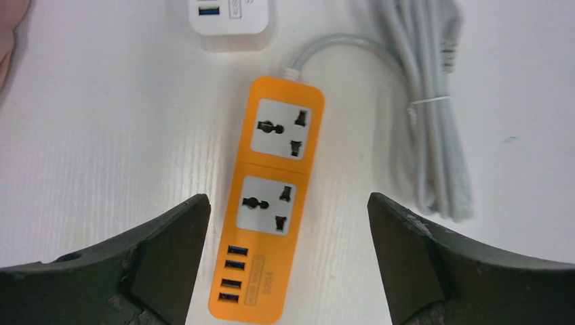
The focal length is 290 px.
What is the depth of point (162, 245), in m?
0.095
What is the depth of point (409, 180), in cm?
22.8
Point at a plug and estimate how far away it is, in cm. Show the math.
Pixel: (228, 22)
Opposite edges: (191, 25), (269, 25)
Size in the image = 269 − 191 = 78 px
Actual size ≈ 4.8 cm
Distance from the camera = focal length × actual size ÷ size in the image = 290 × 4.8 ÷ 78 = 17.8 cm
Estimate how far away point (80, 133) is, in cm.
20.2
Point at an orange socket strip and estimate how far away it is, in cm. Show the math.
Pixel: (282, 121)
Opposite edges: (229, 194), (303, 209)
Size in the image = √((303 − 229)² + (209 − 194)²) = 76 px
Actual size ≈ 4.8 cm
Distance from the camera = focal length × actual size ÷ size in the image = 290 × 4.8 ÷ 76 = 18.3 cm
